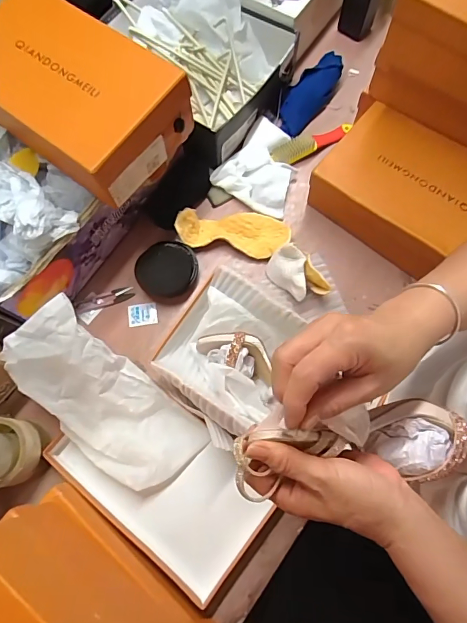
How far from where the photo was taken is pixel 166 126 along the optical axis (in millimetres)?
520

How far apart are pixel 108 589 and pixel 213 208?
1.816 ft

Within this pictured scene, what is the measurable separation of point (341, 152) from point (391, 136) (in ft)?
0.27

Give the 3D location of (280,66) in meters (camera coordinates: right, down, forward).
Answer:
(0.077, -0.405, 0.671)

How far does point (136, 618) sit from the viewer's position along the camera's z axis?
402 millimetres

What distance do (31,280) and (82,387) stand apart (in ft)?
0.51

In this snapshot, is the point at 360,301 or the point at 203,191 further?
the point at 203,191

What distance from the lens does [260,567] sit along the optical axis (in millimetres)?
542

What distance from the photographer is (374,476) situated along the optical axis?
29.9cm

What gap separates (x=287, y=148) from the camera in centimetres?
71.0

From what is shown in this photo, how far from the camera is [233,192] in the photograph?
27.42 inches

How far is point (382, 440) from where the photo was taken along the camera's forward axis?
1.140 ft

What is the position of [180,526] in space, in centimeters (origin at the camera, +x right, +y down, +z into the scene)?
(-7.4, 29.8, 56.3)

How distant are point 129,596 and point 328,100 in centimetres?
81.2

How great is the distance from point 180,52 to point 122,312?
19.19 inches

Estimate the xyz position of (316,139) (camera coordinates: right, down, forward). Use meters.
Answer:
(0.149, -0.307, 0.724)

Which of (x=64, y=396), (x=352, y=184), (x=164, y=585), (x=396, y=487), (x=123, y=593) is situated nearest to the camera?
(x=396, y=487)

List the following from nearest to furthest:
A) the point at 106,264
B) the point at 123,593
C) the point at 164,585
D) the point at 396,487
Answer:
the point at 396,487 → the point at 123,593 → the point at 164,585 → the point at 106,264

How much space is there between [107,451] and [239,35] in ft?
2.39

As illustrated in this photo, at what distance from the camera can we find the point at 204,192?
0.71 meters

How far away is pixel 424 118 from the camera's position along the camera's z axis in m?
0.61

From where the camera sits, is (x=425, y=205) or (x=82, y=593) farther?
(x=425, y=205)
